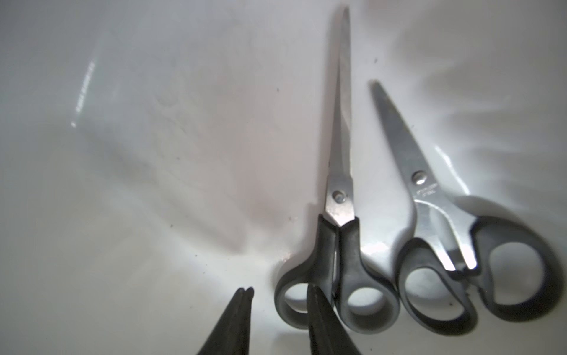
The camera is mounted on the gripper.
If I want the fingers aimed exactly at the dark blue scissors at pixel (x=481, y=233), how do I shift them without going forward?
[A] left by 8.4 centimeters and up by 3.3 centimeters
[B] right by 8.4 centimeters and down by 3.3 centimeters
[C] left by 8.4 centimeters and down by 3.3 centimeters
[D] right by 8.4 centimeters and up by 3.3 centimeters
=> D
